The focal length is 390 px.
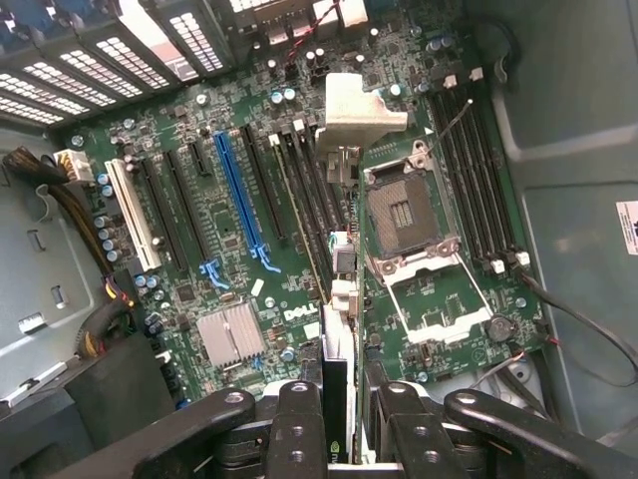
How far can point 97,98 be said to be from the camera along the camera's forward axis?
0.268 m

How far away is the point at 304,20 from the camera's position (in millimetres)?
278

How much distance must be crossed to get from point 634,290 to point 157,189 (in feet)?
1.055

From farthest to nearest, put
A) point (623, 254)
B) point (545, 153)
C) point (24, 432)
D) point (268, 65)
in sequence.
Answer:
1. point (268, 65)
2. point (545, 153)
3. point (623, 254)
4. point (24, 432)

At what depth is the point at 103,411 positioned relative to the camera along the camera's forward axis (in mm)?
220

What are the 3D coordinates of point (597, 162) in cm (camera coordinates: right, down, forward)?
(15.9, -4.7, 22.0)

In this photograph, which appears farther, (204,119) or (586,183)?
(204,119)

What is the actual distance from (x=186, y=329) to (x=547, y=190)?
290 mm

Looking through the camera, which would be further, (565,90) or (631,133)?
(565,90)

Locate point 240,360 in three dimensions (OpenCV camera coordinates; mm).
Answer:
(-62, 94, 317)

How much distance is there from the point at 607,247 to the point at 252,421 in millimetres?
236

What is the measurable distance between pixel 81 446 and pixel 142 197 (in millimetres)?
174

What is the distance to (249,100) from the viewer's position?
0.298m

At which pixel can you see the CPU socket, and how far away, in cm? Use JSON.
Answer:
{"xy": [410, 214], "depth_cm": 30.8}

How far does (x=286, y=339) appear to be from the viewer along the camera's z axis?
1.044 ft

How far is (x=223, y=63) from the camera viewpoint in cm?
27.9

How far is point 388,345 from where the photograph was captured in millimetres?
322

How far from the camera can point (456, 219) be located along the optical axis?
12.23 inches

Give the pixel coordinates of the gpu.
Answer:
[339,329]
